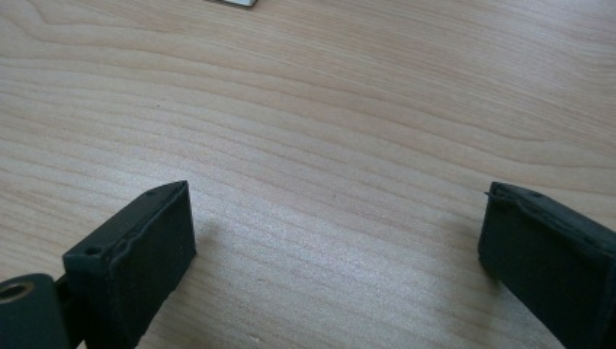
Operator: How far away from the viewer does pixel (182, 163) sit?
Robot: Around 112 millimeters.
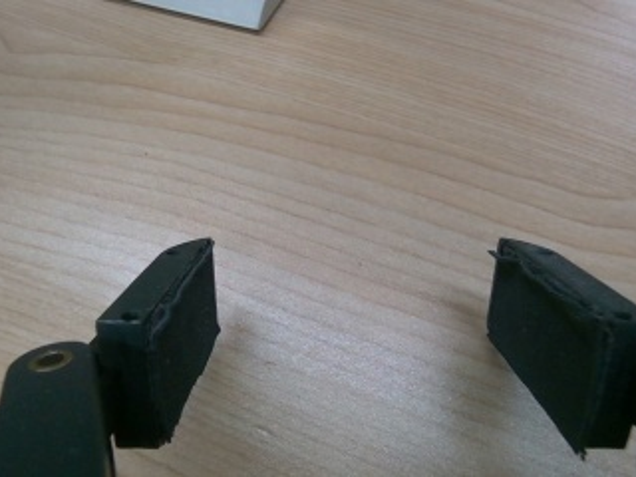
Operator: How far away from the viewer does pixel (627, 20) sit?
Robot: Around 161 millimeters.
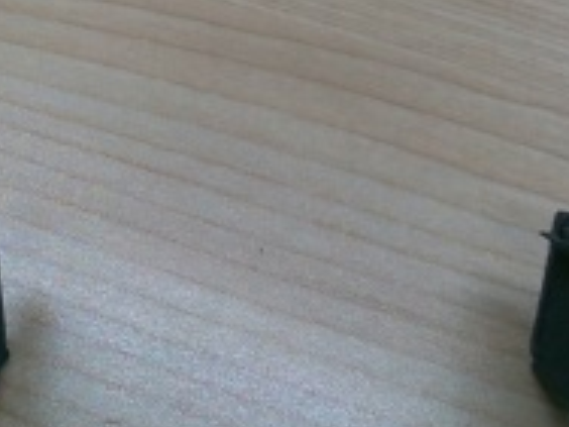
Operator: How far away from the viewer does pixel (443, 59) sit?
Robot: Around 130 millimeters.
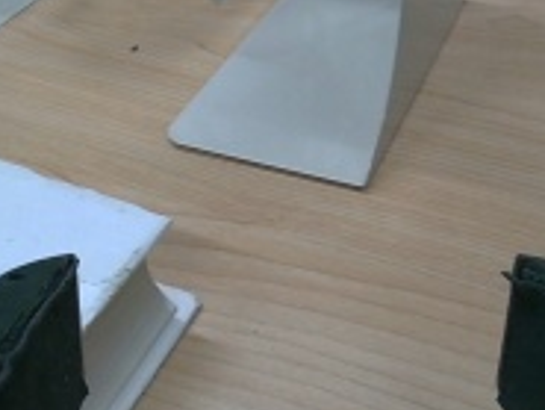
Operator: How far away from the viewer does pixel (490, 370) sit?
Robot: Around 169 millimeters.
